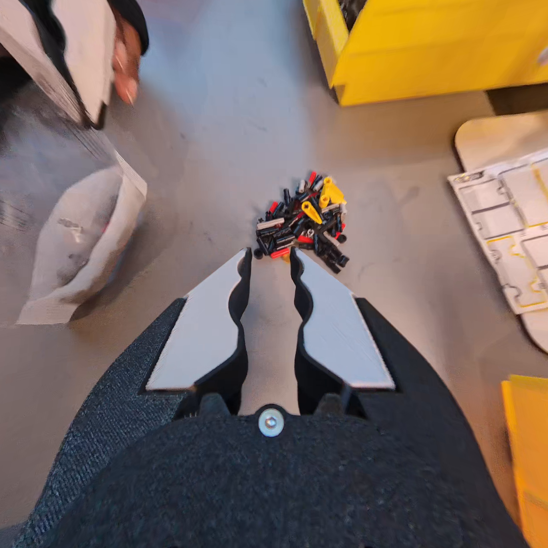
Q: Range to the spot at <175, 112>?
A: Somewhere near 22.9 cm.
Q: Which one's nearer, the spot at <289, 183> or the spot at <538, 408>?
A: The spot at <538, 408>, I think.
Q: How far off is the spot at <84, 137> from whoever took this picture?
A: Roughly 22.4 cm.
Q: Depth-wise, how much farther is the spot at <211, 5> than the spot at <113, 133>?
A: The spot at <211, 5> sits 4.5 cm further back.
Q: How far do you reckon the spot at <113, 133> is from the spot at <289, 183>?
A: Somewhere around 17.7 cm.
